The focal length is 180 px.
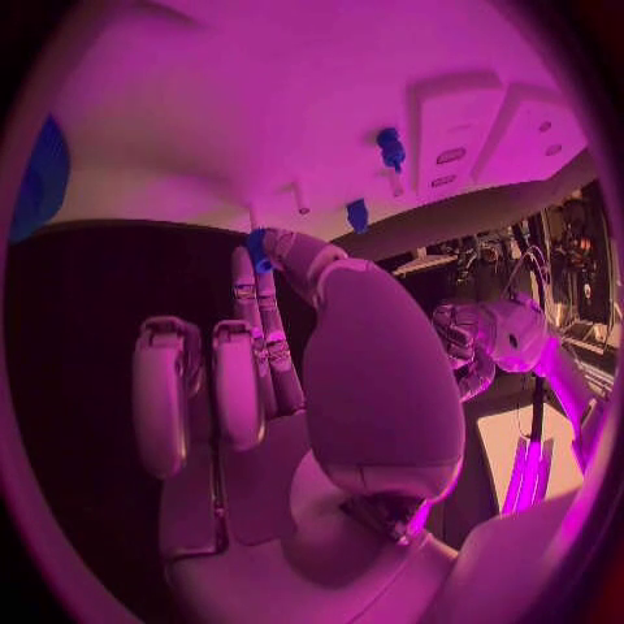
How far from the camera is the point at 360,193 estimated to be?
0.487 feet

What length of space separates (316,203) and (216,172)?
0.314ft

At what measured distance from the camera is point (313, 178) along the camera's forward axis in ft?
0.389

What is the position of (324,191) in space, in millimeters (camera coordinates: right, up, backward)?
(14, 83, -138)

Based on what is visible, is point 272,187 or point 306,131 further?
point 272,187

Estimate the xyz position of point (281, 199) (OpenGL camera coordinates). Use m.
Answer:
(-0.023, 0.076, -0.135)

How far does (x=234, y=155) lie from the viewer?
0.078m

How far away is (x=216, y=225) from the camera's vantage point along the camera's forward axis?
14.2 cm

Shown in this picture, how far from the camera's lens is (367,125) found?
7.4 centimetres

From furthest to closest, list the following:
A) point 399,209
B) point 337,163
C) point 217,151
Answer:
point 399,209, point 337,163, point 217,151

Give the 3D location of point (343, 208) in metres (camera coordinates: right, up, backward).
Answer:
(0.039, 0.090, -0.176)

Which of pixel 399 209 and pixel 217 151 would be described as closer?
pixel 217 151

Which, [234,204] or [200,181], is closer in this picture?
[200,181]

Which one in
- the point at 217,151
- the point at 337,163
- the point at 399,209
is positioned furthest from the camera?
the point at 399,209

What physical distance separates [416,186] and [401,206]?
56 millimetres

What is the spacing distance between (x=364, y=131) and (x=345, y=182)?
1.97 inches

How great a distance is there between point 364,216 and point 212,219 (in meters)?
0.145

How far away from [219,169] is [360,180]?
110 millimetres

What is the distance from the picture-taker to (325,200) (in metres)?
0.154

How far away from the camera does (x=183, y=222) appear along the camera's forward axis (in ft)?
0.390

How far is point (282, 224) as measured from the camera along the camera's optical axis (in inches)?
7.06

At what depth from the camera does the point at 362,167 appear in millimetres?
112

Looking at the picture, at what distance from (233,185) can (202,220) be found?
47 millimetres
